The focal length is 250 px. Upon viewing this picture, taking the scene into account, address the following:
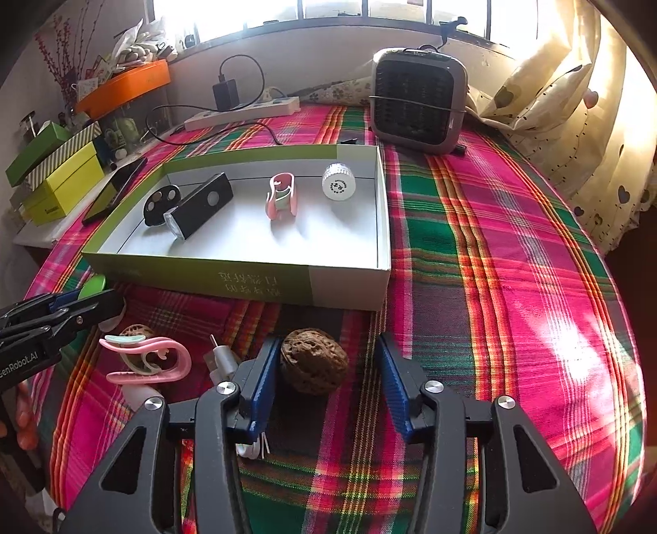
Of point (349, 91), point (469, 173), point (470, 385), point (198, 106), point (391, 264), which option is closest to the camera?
point (470, 385)

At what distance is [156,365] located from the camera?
10.6 cm

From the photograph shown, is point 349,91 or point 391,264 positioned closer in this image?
point 391,264

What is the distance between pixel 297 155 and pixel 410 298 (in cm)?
16.3

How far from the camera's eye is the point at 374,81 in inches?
9.25

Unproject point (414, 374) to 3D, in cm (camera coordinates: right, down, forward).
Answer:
(3.2, 3.5, 8.2)

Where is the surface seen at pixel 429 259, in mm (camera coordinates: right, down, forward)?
(70, -11, 161)

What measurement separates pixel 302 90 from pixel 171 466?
2.060ft

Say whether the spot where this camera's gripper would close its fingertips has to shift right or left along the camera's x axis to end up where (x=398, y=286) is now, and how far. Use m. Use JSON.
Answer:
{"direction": "right", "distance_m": 0.042}

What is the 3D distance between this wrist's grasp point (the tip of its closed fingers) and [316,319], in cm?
1.7

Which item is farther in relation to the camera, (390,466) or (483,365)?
(483,365)

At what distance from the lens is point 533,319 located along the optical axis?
0.12 m

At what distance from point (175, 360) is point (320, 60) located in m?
0.60

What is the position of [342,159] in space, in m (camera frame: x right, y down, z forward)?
(0.014, -0.106, 0.213)

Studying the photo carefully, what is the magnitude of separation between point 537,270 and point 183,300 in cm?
26.5

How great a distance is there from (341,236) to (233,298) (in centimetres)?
8.4

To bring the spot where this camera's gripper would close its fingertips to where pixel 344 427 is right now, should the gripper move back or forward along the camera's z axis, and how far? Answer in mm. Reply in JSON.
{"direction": "back", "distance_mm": 29}

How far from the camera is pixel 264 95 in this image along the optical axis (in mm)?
412

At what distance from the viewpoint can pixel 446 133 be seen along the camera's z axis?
0.23 metres

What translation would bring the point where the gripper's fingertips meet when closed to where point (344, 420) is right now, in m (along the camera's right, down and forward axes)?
(0.007, 0.030, -0.026)

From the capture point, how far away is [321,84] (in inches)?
17.68

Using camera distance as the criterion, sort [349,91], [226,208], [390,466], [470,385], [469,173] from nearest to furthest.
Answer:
[390,466]
[470,385]
[226,208]
[469,173]
[349,91]

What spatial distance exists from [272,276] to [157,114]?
68.5cm

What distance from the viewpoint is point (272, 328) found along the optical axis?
136 mm

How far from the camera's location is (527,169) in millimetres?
272

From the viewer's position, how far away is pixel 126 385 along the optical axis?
3.47 inches

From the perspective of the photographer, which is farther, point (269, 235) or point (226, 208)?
point (226, 208)
